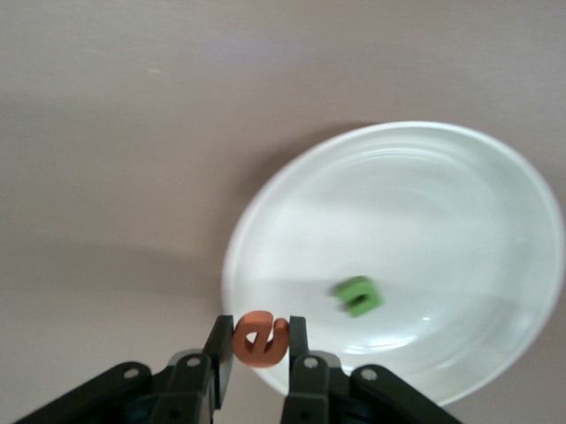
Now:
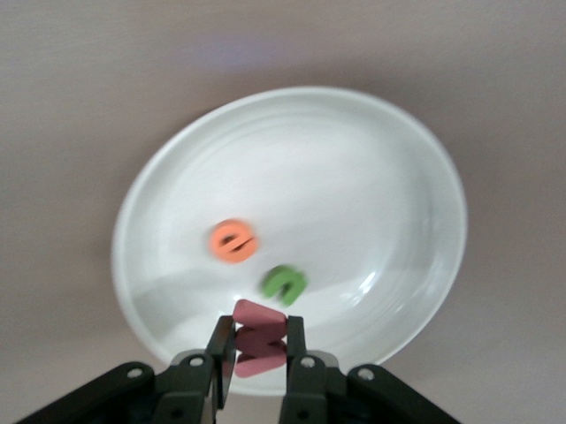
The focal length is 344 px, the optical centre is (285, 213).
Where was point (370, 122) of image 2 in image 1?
[503, 176]
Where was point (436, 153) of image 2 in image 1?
[553, 222]
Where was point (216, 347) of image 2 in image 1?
on the gripper
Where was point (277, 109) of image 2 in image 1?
[430, 140]
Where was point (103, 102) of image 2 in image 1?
[280, 85]
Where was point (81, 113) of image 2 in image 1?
[258, 89]
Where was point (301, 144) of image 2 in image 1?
[431, 177]
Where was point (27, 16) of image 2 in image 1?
out of view
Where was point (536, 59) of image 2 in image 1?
out of view
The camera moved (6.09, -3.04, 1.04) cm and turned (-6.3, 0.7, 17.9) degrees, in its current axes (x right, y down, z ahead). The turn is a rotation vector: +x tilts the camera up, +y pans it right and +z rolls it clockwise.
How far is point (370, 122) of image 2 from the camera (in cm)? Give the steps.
Match in image 1: (503, 176)
Lens distortion: small
Corrected for the turn = (503, 176) rotated by (6.3, -0.7, -17.9) degrees = (475, 72)
Disparity in x = 475 − 370 = 105 px
Pixels from centre = 475 − 285 = 190 px
Depth = (focal length × move right − pixels from centre × move ahead) / disparity = (344 × 6.09 − 190 × 1.04) / 105 = (2094.96 − 197.6) / 105 = 1897.36 / 105 = 18.1 cm
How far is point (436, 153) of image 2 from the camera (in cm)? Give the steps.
Match in image 1: (553, 222)
Lens distortion: small
Corrected for the turn = (553, 222) rotated by (6.3, -0.7, -17.9) degrees = (535, 102)
Disparity in x = 535 − 436 = 99 px
Pixels from centre = 535 − 285 = 250 px
Depth = (focal length × move right − pixels from centre × move ahead) / disparity = (344 × 6.09 − 250 × 1.04) / 99 = (2094.96 − 260) / 99 = 1834.96 / 99 = 18.5 cm
